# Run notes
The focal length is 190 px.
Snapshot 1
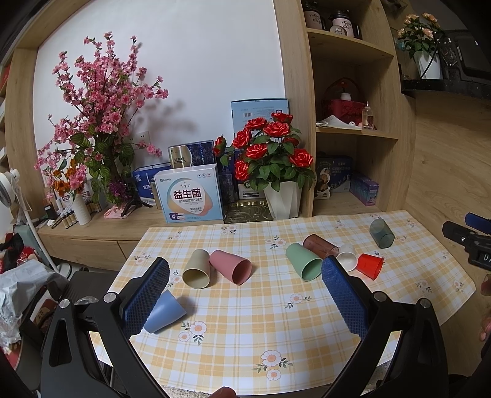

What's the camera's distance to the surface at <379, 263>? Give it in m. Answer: 0.410
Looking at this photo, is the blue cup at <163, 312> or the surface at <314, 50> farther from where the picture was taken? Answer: surface at <314, 50>
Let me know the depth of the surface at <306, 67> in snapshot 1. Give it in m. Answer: 0.488
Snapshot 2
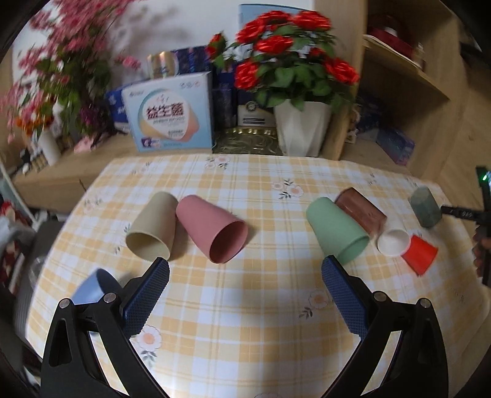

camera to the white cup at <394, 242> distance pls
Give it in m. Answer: 0.261
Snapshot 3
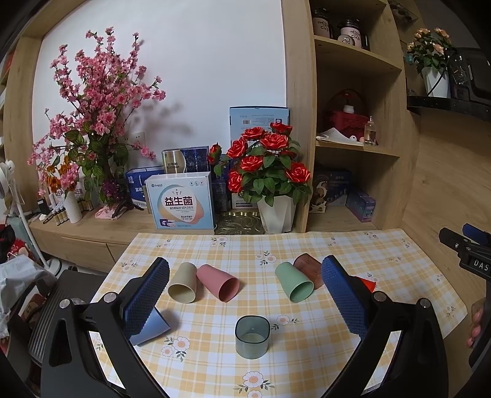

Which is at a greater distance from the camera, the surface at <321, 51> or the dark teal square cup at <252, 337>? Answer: surface at <321, 51>
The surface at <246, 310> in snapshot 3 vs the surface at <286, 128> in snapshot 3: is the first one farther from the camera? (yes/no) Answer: No.
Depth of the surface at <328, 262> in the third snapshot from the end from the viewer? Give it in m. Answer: 0.102
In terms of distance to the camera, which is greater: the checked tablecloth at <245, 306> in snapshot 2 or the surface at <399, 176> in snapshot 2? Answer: surface at <399, 176> in snapshot 2
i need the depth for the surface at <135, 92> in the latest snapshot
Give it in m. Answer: 0.577
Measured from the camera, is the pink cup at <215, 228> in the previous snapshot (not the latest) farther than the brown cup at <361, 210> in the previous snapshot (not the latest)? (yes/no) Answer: No.
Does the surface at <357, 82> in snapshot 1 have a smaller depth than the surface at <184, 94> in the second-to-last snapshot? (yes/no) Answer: No.
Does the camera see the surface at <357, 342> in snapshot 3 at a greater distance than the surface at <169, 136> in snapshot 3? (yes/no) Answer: No.
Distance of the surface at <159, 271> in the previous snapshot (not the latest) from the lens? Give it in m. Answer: 0.095
